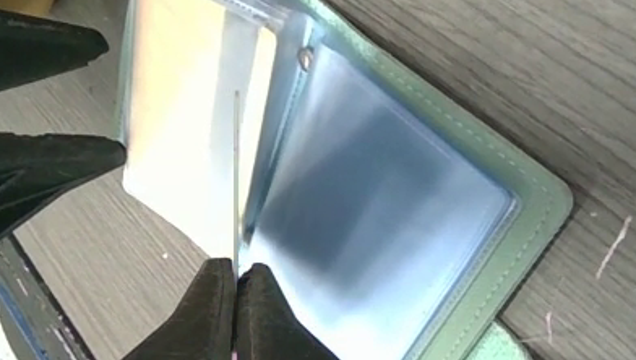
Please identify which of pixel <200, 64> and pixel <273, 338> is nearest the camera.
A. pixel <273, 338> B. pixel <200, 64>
A
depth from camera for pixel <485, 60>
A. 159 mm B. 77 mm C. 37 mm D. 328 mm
A
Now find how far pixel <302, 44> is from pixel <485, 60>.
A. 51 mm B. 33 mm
A
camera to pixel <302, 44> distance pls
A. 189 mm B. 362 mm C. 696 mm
A
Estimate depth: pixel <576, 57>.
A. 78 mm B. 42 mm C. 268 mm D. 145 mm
D
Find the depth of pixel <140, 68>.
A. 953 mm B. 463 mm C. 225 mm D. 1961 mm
C
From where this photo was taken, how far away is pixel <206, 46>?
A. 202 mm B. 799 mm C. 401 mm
A
